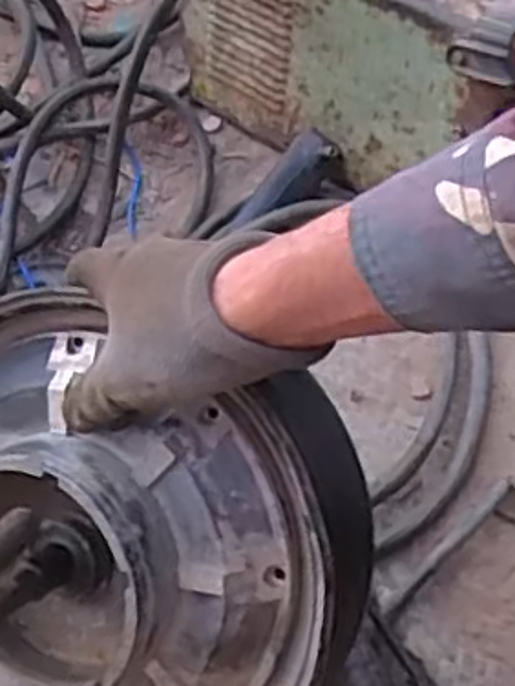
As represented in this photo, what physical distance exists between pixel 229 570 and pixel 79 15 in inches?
24.08

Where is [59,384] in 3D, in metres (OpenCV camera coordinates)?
(-0.098, 0.020, 0.503)

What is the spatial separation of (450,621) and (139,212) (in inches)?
14.79

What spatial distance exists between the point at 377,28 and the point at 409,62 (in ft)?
0.104

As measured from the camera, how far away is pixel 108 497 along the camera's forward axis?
470 mm

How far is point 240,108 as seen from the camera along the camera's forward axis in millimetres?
824

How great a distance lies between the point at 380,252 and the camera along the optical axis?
373 mm

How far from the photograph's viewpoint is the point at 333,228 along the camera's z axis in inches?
15.16

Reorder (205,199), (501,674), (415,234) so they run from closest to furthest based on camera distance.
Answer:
1. (415,234)
2. (501,674)
3. (205,199)

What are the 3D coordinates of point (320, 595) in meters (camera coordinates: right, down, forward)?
(0.027, 0.113, 0.482)

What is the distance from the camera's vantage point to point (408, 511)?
67.8 cm

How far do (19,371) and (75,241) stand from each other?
0.287 meters

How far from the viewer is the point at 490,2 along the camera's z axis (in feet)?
2.096

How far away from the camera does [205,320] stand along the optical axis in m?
0.404

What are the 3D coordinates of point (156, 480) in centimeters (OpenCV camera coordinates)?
(-4.9, 6.4, 49.0)

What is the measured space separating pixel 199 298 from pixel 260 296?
2.6 centimetres

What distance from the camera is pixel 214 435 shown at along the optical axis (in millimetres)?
491

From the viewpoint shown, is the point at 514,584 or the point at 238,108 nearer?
the point at 514,584

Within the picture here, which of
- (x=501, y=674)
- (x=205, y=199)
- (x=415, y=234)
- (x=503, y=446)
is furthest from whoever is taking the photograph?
(x=205, y=199)

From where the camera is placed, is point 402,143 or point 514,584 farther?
point 402,143

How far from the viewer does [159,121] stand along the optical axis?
0.852 meters

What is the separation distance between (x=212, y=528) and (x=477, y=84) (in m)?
0.342

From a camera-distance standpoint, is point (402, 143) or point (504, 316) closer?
point (504, 316)
